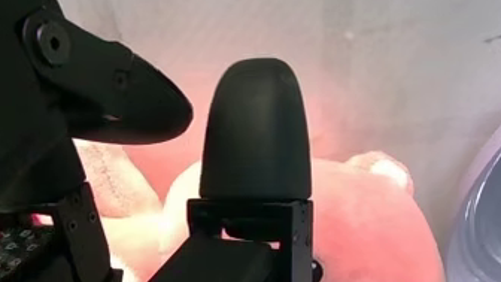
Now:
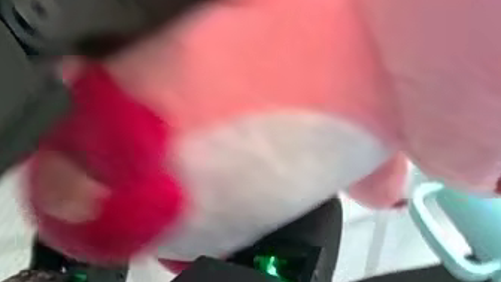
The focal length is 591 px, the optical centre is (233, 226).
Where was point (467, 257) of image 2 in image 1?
out of view
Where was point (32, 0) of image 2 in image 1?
moved
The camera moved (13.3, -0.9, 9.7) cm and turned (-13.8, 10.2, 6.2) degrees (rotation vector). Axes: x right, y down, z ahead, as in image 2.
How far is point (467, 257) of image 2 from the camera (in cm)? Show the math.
In image 1: out of view, so can't triangulate
Depth ~ 32.5 cm
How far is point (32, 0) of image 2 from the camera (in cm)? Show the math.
In image 1: it moved, so can't triangulate
Depth ~ 7.5 cm
